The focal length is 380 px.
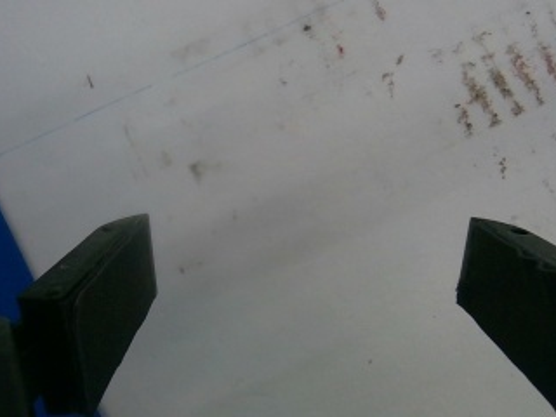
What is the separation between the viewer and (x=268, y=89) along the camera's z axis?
16.0 cm

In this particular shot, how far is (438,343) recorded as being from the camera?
0.167m

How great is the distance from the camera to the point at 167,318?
0.160 meters

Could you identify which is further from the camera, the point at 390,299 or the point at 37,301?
the point at 390,299

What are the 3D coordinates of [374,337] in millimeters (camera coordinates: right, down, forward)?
(42, 57, 166)

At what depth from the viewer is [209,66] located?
0.159 metres

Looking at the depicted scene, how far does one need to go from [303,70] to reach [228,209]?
0.067m

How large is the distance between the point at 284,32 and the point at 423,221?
3.98 inches

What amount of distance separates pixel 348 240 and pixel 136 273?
9.9 centimetres

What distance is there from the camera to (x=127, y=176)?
15.8 centimetres

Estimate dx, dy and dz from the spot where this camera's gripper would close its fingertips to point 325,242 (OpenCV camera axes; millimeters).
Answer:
(14, 7, 50)

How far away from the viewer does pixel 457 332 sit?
16.8 centimetres

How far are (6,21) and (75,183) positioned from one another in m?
0.074

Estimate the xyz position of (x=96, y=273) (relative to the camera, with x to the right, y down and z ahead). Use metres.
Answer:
(-0.034, 0.012, 0.069)

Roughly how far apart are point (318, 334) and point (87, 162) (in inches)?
4.86

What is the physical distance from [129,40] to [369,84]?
0.104 meters

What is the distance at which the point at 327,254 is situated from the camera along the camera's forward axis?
16.3 centimetres

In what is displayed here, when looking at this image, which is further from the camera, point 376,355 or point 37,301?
point 376,355

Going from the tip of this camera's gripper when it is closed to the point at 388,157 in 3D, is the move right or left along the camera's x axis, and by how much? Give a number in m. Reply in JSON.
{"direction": "right", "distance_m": 0.041}

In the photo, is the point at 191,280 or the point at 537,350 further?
the point at 191,280

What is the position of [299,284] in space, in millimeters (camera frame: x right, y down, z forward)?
(9, 33, 163)

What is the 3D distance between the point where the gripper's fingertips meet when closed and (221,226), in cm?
5.6

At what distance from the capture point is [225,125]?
0.525 ft

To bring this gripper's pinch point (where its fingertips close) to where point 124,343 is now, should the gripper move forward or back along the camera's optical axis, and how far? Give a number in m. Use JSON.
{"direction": "back", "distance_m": 0.033}

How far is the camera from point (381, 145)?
0.537ft
